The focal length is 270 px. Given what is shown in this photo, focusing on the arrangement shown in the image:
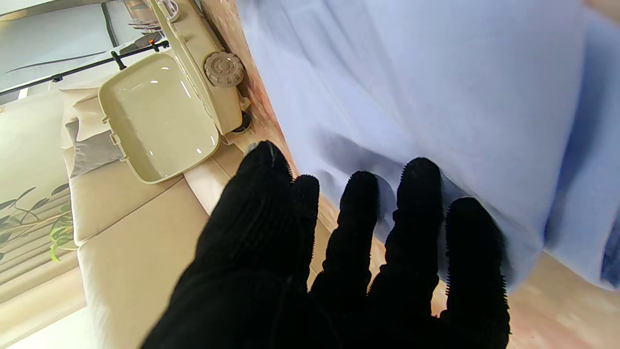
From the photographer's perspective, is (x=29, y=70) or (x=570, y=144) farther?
(x=29, y=70)

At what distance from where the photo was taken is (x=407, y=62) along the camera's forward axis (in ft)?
0.36

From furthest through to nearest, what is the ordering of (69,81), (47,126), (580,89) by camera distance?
(69,81), (47,126), (580,89)

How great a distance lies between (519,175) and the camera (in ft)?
0.32

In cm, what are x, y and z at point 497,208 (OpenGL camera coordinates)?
(7.7, -1.2, -11.0)

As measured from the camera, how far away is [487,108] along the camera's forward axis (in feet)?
0.32

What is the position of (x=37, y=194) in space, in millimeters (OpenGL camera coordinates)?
(-579, -32, -544)

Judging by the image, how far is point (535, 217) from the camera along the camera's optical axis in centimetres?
10.1

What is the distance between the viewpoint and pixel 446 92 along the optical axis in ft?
0.34

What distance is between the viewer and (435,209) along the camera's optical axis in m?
0.12

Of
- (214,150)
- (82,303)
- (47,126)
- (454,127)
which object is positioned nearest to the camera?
(454,127)

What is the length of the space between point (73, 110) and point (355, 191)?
953 mm

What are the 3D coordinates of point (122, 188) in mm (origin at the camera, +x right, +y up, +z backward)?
(-396, -20, -546)

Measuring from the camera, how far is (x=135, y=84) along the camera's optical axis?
0.60 m

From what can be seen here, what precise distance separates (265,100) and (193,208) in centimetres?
25.9

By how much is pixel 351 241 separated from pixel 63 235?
1.929ft

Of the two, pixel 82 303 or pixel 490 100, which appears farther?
pixel 82 303

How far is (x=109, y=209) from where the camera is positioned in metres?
0.51

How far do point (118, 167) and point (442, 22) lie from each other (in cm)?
69.7

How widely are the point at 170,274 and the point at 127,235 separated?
125mm

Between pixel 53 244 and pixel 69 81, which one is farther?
pixel 69 81

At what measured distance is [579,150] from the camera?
0.273 ft

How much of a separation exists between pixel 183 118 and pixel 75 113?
41.4 centimetres
